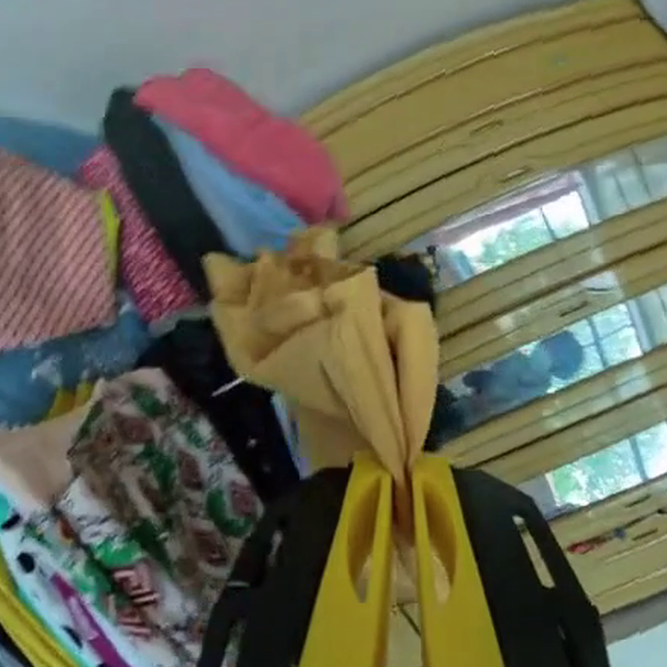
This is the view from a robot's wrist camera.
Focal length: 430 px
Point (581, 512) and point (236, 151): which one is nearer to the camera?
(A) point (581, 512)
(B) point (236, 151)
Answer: (B) point (236, 151)
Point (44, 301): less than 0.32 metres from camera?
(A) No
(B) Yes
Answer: (A) No
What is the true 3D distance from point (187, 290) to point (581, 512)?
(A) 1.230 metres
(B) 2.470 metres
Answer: (A) 1.230 metres
